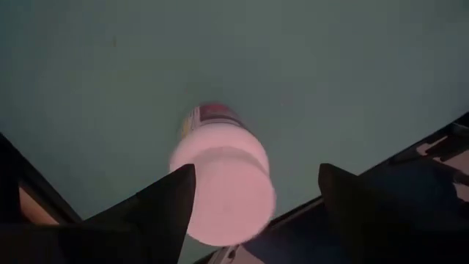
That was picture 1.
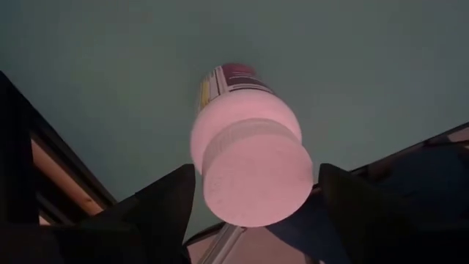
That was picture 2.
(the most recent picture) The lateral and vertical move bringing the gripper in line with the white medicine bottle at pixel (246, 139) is 0.6 cm left and 1.6 cm up.
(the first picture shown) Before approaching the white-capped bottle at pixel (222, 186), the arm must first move 1.7 cm left and 1.1 cm down.
